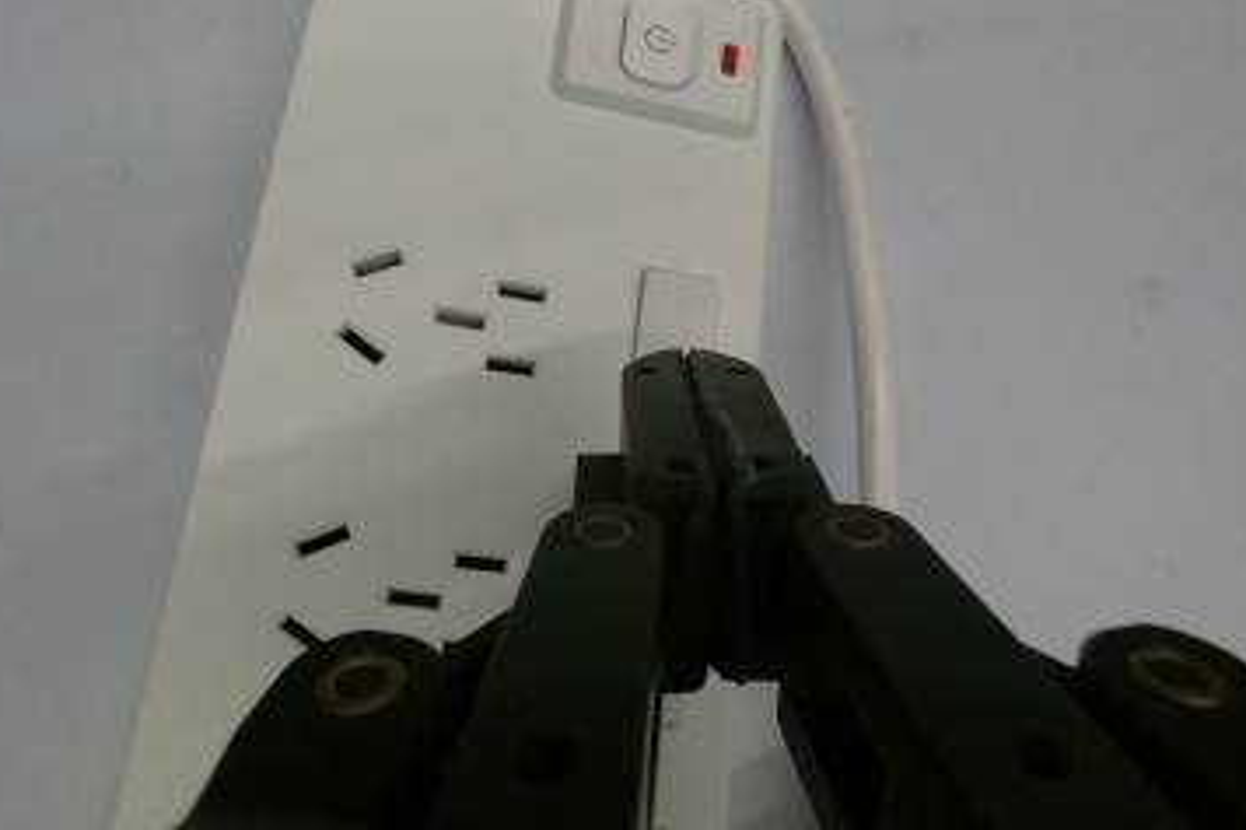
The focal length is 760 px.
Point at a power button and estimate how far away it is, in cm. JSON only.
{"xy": [663, 29], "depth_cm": 14.1}
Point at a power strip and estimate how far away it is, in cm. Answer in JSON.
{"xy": [512, 225], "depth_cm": 13.0}
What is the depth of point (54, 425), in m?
0.130
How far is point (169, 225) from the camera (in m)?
0.142
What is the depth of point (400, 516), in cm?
11.7
